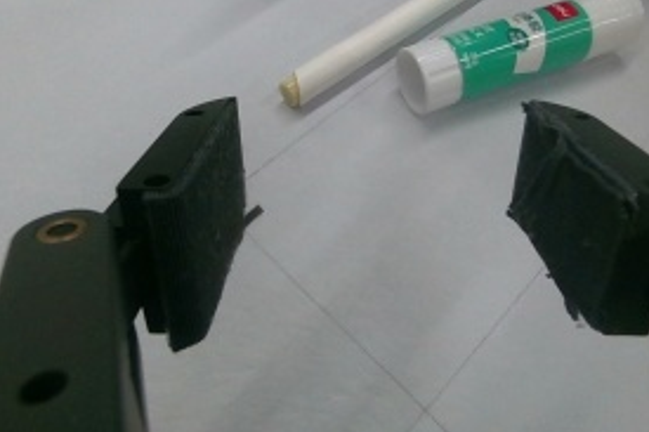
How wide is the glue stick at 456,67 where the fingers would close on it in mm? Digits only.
22

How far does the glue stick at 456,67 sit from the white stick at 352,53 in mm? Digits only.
42

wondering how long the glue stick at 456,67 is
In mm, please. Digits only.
97

